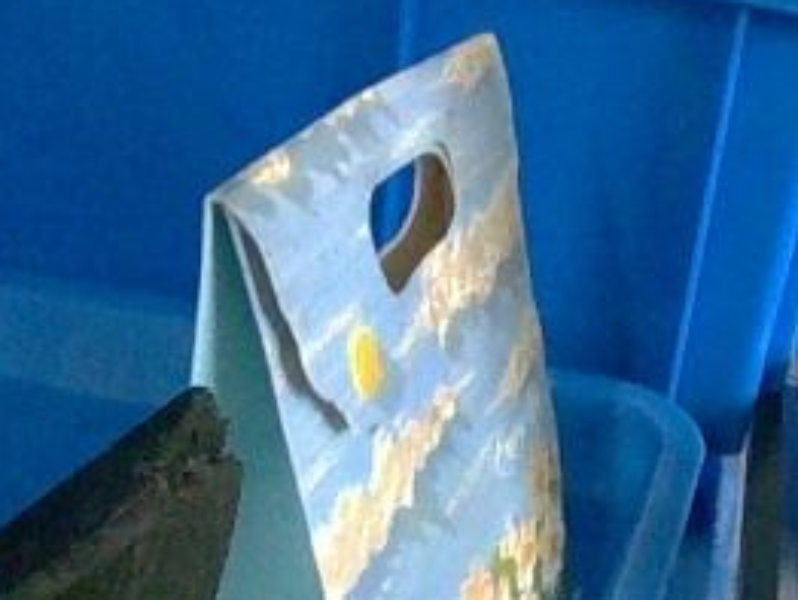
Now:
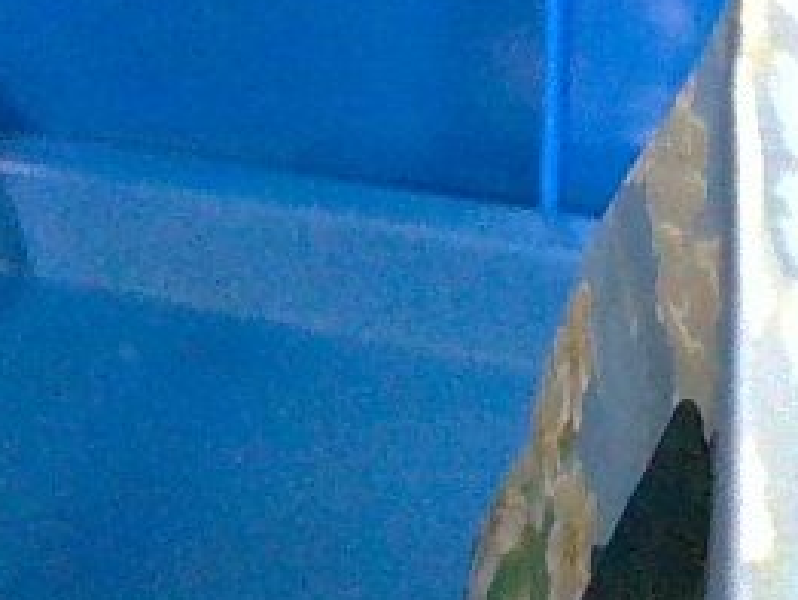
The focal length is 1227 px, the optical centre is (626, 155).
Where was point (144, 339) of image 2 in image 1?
[58, 417]
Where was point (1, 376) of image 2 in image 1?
out of view
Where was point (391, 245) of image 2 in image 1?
hidden
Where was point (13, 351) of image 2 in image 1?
out of view
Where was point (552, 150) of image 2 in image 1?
hidden
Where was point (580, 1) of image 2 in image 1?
hidden
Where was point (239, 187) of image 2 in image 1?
[150, 310]
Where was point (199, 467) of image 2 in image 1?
hidden
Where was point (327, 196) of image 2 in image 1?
hidden
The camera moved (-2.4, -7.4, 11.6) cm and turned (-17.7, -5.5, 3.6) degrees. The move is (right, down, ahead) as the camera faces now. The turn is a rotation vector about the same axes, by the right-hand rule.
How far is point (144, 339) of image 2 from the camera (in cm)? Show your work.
Match in image 1: (58, 417)
Lens distortion: small
Corrected for the turn = (58, 417) rotated by (17.7, 5.5, -3.6) degrees = (211, 61)
Shift in y = 61 - 339 = -278 px
Pixels from centre = 61 - 155 = -94 px
Depth = (focal length * move down - pixels from centre * move ahead) / shift = (1227 * (-7.4) - (-94) * 11.6) / (-278) = (-9079.8 - (-1090.4)) / (-278) = -7989.4 / (-278) = 28.7 cm
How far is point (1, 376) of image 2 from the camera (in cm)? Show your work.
Match in image 1: out of view, so can't triangulate
Depth by eye: about 27.9 cm
